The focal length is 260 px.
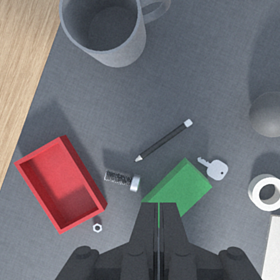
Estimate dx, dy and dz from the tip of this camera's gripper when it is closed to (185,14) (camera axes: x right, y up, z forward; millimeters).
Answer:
(55, 206, 236)

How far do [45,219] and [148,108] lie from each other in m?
0.235

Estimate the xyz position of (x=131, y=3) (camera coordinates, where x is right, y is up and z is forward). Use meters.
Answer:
(-0.009, 0.165, 0.315)

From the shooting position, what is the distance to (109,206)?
403 mm

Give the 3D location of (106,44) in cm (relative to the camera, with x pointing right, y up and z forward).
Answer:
(-4.6, 13.3, 36.5)

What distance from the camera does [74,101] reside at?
38.4 centimetres

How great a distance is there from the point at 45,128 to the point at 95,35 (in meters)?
0.153

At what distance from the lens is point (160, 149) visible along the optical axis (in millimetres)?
384

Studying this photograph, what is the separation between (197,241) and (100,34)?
34.0 cm

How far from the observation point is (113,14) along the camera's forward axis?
1.175 ft

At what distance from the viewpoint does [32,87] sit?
1050 millimetres

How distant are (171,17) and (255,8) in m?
0.115

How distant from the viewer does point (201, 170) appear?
1.261ft

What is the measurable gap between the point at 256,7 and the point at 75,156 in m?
0.328

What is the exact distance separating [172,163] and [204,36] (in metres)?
0.185

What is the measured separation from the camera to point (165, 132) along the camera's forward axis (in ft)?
1.248

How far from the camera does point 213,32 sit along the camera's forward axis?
1.165 ft

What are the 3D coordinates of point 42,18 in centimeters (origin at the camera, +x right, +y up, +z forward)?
(-36.7, 46.1, 100.8)

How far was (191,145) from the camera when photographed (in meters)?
0.380
